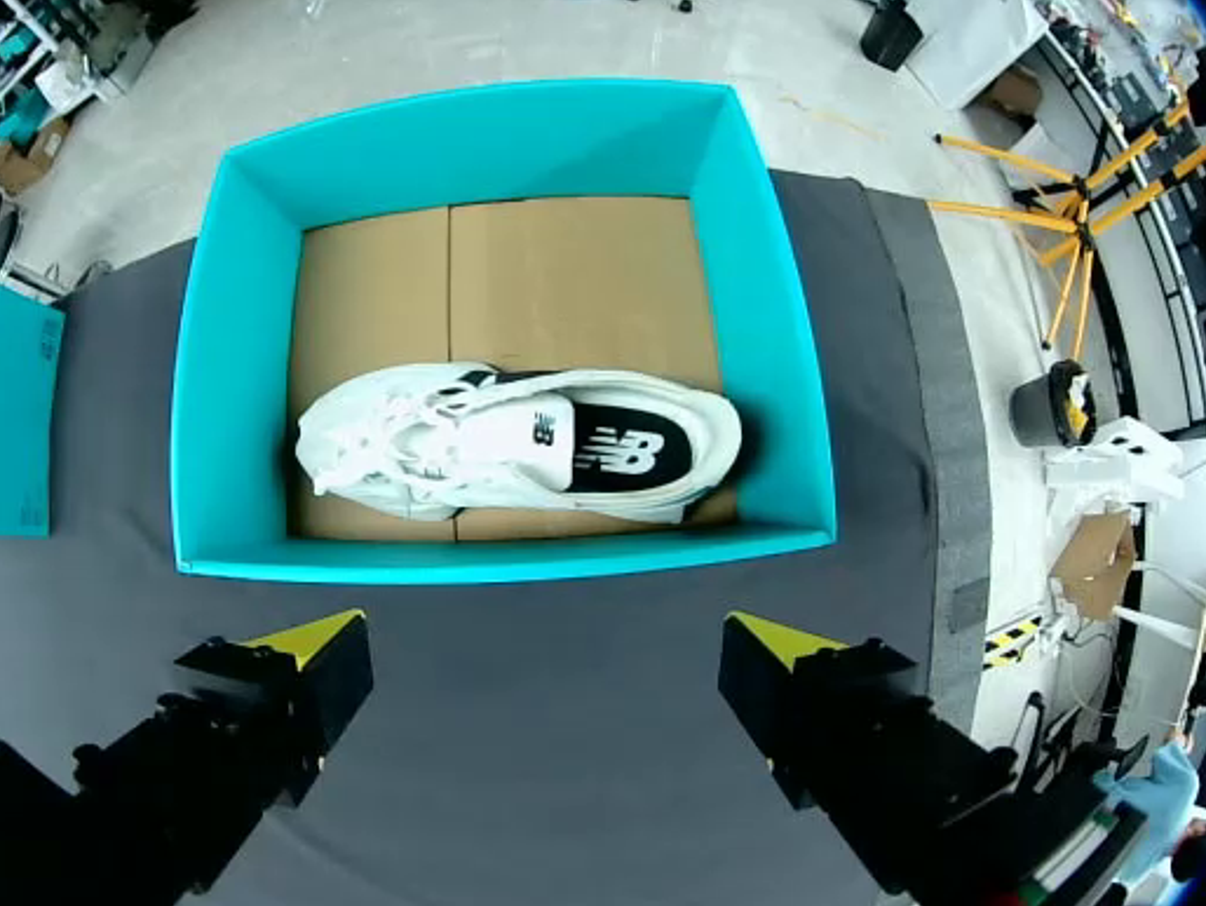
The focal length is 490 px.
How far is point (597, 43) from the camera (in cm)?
132.1
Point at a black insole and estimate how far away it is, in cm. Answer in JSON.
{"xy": [629, 449], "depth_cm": 31.3}
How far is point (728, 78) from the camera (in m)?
1.29
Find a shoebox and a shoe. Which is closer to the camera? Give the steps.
Shoebox: at (592, 221), depth ~ 38.3 cm
Shoe: at (409, 440), depth ~ 28.2 cm
Comparison: 28.2 < 38.3
Answer: shoe
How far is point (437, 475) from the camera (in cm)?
27.9
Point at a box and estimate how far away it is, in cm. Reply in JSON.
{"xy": [451, 151], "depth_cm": 31.3}
